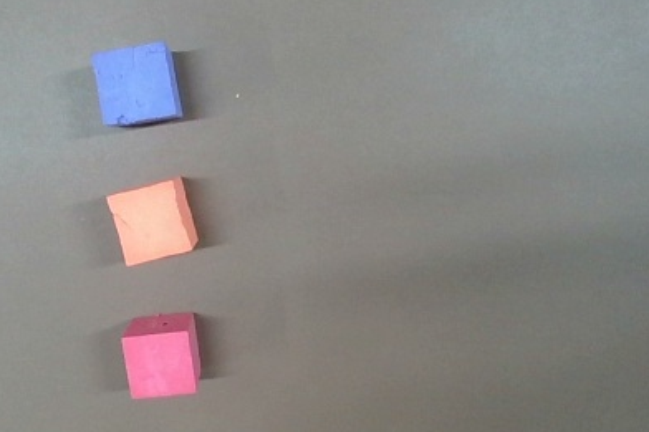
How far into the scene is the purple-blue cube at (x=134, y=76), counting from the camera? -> Roughly 52.3 cm from the viewpoint.
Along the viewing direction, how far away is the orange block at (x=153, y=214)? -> About 54.1 cm.
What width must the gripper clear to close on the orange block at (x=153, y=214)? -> My estimate is 6.3 cm.
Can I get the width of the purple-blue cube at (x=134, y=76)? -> Looks like 6.5 cm.
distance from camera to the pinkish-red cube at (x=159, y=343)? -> Approximately 56.8 cm.
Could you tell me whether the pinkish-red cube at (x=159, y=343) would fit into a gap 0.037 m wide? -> No.
